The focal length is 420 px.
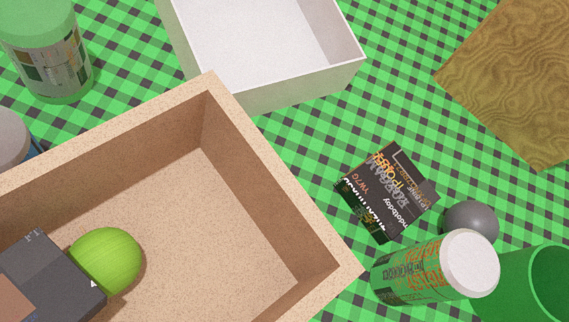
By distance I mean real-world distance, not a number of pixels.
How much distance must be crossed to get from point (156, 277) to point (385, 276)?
21.5cm

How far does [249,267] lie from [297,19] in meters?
0.32

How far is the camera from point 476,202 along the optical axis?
0.45 m

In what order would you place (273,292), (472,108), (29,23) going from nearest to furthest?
(29,23), (273,292), (472,108)

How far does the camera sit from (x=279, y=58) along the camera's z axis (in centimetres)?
51.1

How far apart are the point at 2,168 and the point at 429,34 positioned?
1.734ft

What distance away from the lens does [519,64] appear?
468mm

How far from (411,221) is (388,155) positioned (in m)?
0.07

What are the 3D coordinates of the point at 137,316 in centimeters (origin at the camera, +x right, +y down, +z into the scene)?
(-13.0, 13.7, 37.3)

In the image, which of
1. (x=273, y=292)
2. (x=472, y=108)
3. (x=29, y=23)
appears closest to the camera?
(x=29, y=23)

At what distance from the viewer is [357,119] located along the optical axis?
1.672ft

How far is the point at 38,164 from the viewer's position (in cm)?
28.7

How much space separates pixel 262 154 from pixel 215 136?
75 millimetres

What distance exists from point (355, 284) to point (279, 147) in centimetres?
16.6

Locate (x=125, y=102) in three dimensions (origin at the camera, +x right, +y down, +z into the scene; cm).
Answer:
(-16.7, -6.2, 44.6)

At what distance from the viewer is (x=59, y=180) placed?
1.011 ft

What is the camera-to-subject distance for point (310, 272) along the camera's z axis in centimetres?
37.4

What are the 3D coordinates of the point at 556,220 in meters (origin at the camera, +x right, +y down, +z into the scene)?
(0.338, 0.074, 0.526)

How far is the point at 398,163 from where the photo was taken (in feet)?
1.52

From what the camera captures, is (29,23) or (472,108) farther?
(472,108)

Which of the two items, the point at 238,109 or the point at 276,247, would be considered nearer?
the point at 238,109

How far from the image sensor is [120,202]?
40.4 cm
